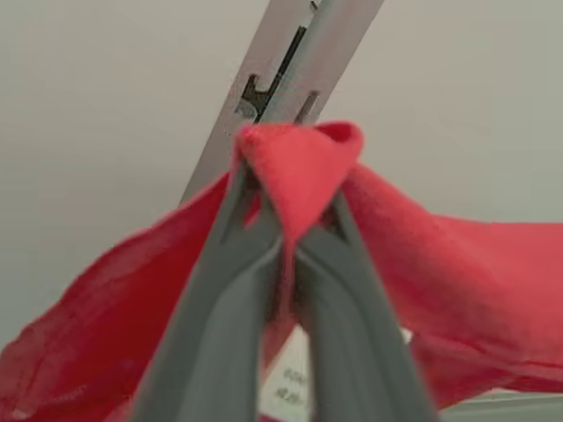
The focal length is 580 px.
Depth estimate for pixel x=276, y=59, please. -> approx. 39.3 cm
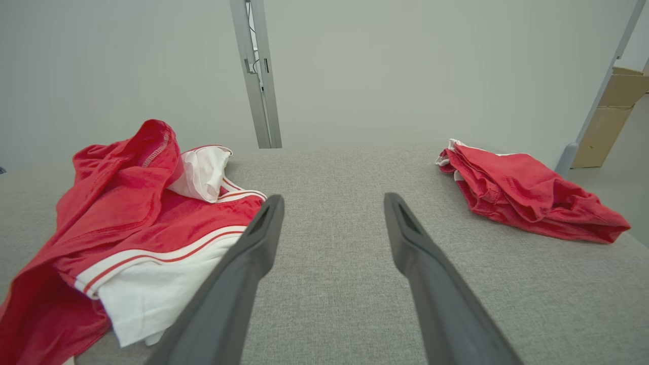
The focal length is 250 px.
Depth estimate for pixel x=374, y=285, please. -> approx. 21.8 cm
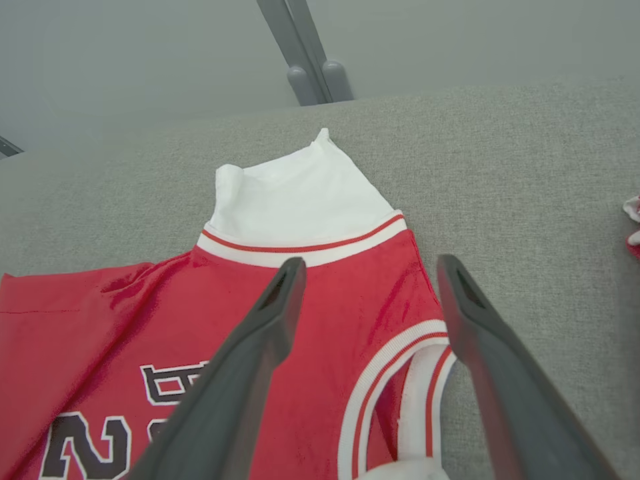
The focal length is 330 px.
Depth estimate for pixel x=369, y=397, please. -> approx. 18.0 cm
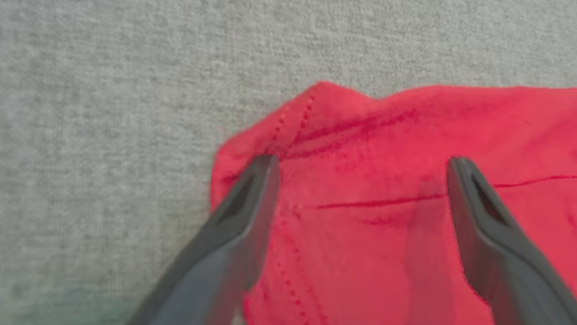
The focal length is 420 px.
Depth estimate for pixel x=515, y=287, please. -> approx. 6.7 cm
